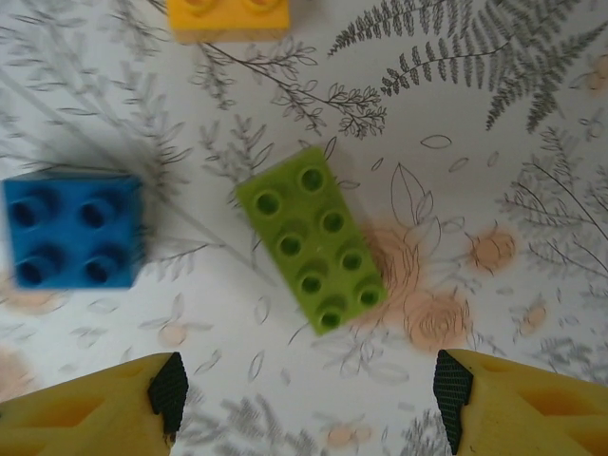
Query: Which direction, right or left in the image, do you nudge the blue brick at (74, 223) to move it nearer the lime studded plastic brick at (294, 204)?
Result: right
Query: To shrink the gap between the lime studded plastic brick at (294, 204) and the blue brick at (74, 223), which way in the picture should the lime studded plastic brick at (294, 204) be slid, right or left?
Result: left
